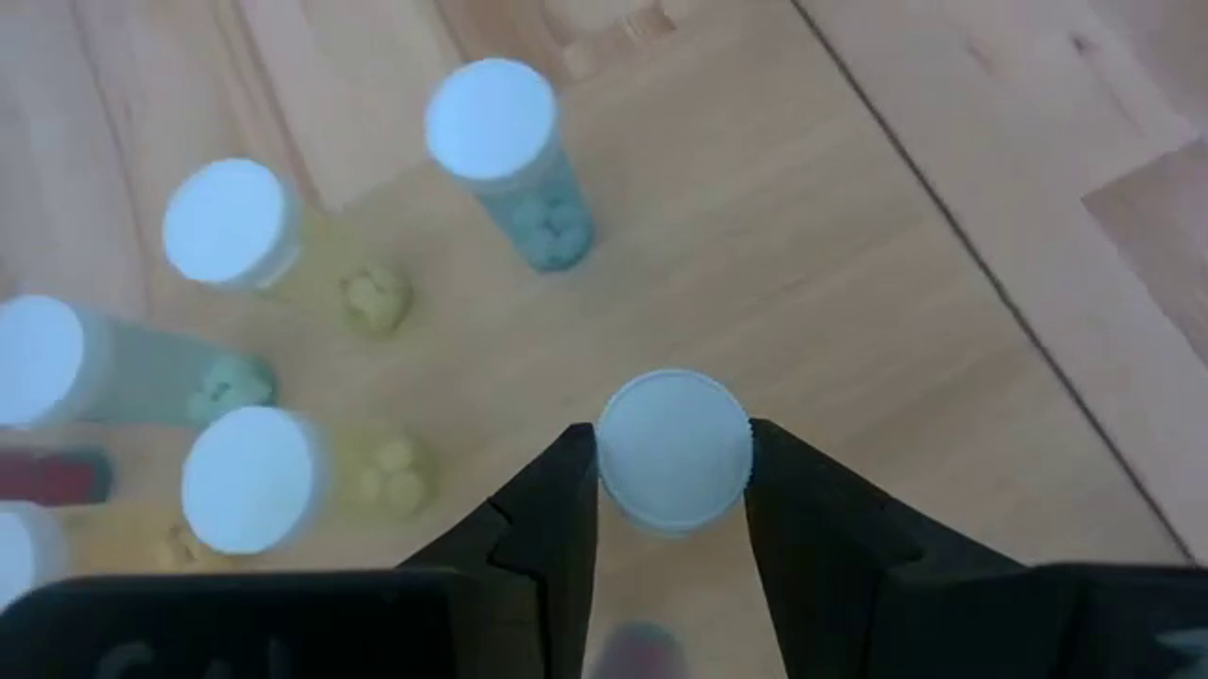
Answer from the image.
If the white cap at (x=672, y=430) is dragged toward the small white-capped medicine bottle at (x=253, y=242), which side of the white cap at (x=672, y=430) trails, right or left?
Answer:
right
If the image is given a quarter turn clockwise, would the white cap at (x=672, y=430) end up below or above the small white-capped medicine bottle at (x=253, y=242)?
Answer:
below
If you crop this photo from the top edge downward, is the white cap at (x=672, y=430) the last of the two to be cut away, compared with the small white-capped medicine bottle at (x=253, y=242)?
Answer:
yes
